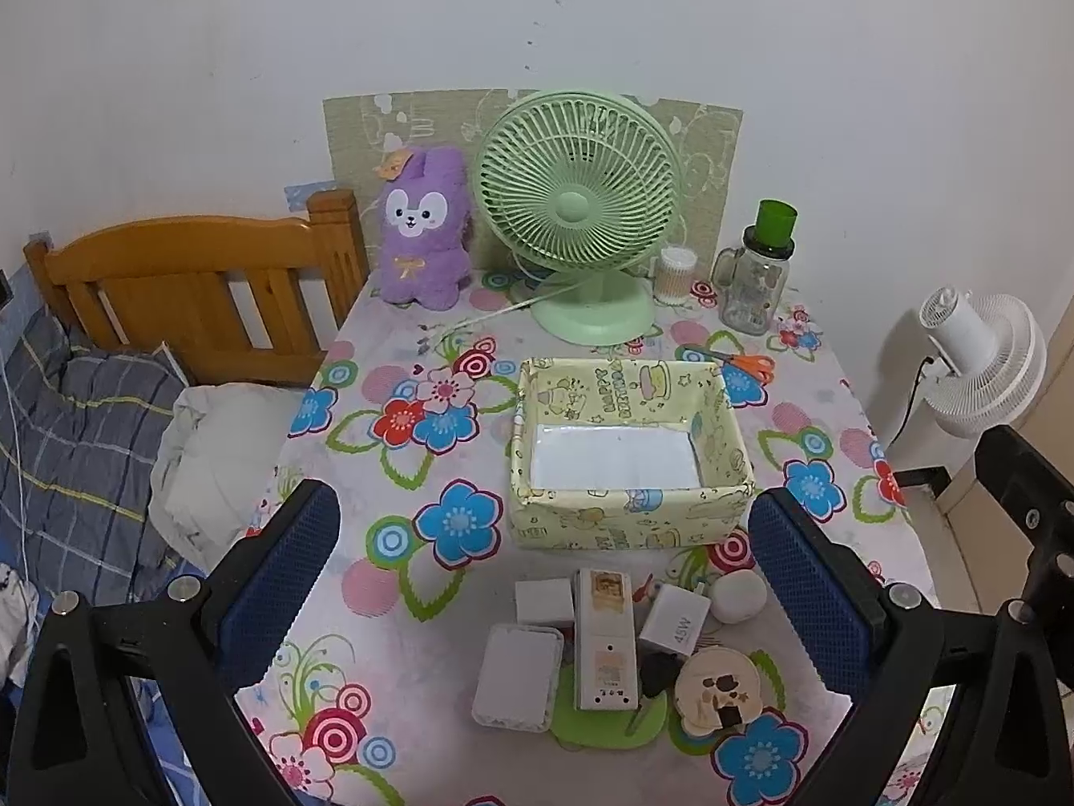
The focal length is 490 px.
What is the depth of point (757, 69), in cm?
55.8
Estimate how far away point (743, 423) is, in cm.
53.8
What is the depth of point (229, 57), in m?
0.538
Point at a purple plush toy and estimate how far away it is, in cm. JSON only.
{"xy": [425, 200], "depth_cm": 63.2}
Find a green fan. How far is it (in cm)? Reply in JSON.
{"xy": [573, 174], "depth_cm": 45.5}
